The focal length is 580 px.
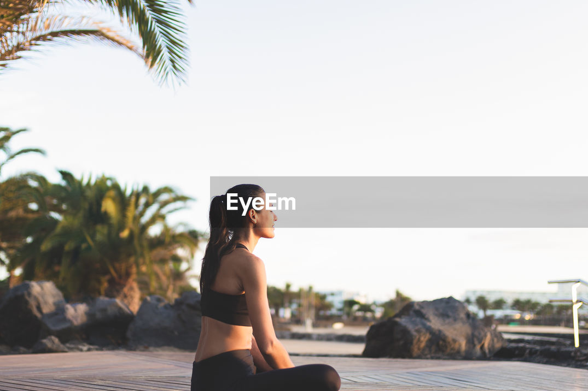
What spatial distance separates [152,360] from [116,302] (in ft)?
17.1

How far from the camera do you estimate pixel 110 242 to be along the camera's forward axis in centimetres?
1801

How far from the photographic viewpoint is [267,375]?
9.76 ft

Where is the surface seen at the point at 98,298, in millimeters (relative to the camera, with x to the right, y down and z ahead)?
(-4167, 2217, 12597)

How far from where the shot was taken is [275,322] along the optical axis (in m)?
41.2

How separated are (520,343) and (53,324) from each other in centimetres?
905

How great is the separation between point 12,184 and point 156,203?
525cm

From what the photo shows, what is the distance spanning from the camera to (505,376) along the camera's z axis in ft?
19.9

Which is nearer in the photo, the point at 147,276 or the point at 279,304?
the point at 147,276

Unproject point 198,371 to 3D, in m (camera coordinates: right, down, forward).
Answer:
(-0.51, 0.95, 3.16)

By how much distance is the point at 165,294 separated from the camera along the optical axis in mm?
22387

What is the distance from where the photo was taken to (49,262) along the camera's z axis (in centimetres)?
1947

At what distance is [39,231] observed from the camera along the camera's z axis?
19809mm

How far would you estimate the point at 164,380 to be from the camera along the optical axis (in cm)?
525

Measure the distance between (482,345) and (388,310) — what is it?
54.8 metres

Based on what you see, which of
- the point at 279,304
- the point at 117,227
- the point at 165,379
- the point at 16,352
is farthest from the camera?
the point at 279,304

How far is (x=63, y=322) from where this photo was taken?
1155 cm

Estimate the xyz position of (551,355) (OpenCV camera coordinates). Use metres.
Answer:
(3.73, 2.32, 8.31)

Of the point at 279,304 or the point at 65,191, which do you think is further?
the point at 279,304

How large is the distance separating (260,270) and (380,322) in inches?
313

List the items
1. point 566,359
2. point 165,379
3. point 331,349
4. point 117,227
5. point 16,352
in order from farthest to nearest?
point 117,227 > point 331,349 > point 16,352 > point 566,359 > point 165,379

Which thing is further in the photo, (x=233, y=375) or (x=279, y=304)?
(x=279, y=304)

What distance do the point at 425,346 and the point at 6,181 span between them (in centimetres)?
1594
